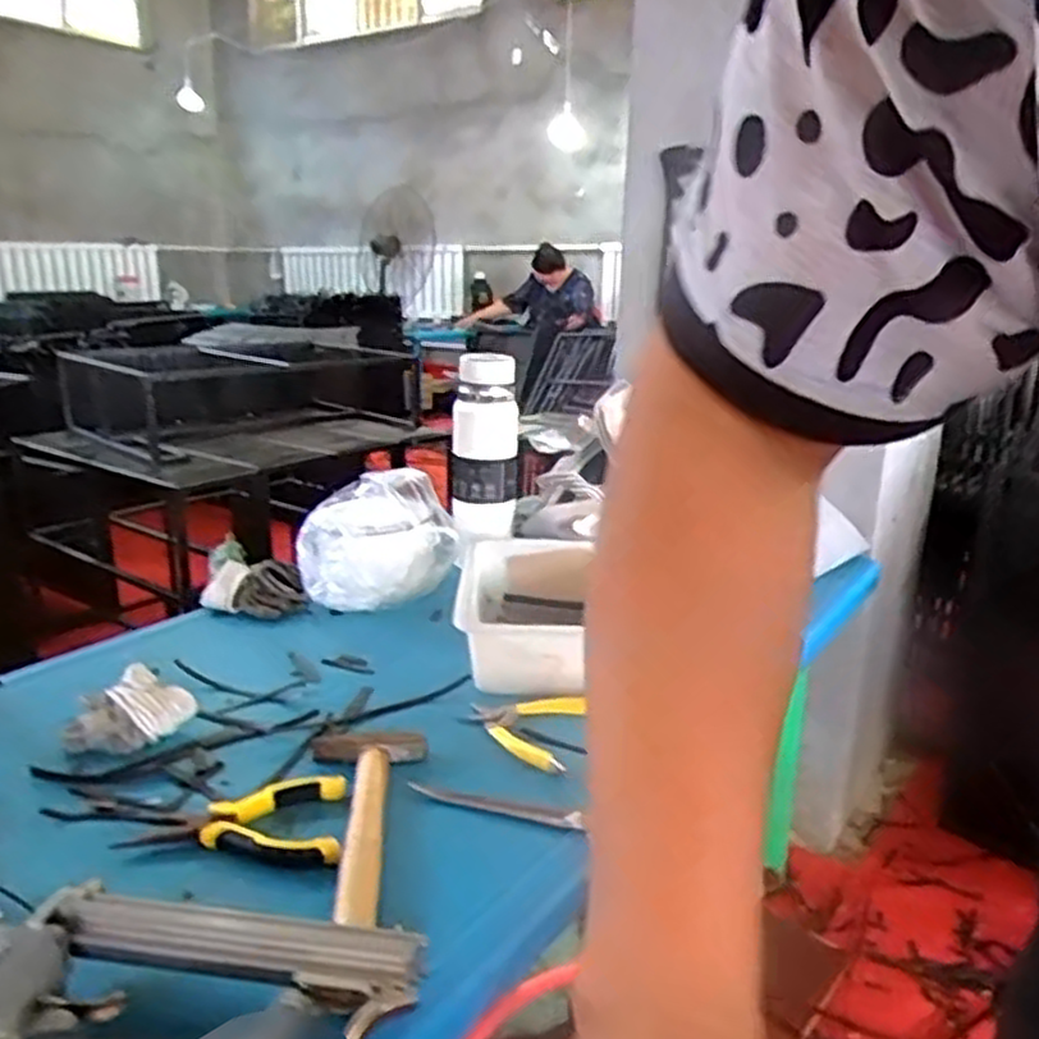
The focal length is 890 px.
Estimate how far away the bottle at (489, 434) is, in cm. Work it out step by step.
Opposite edges: (487, 352), (482, 539)
Actual size parallel to the image plane: about 23.7 cm
Size in the image = sqrt((487 - 482)^2 + (539 - 352)^2) = 187 px
Depth = focal length * actual size / size in the image = 890 * 23.7 / 187 = 112.8 cm
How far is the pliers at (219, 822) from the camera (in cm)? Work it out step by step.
Opposite edges: (114, 846), (341, 845)
Actual size parallel to the image plane: about 15.9 cm
Size in the image = sqrt((341 - 114)^2 + (846 - 845)^2) = 227 px
Depth = focal length * actual size / size in the image = 890 * 15.9 / 227 = 62.3 cm
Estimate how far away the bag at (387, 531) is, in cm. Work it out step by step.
Opposite edges: (296, 537), (459, 537)
Actual size parallel to the image plane: about 19.7 cm
Size in the image = 459 - 296 = 163 px
Depth = focal length * actual size / size in the image = 890 * 19.7 / 163 = 107.6 cm
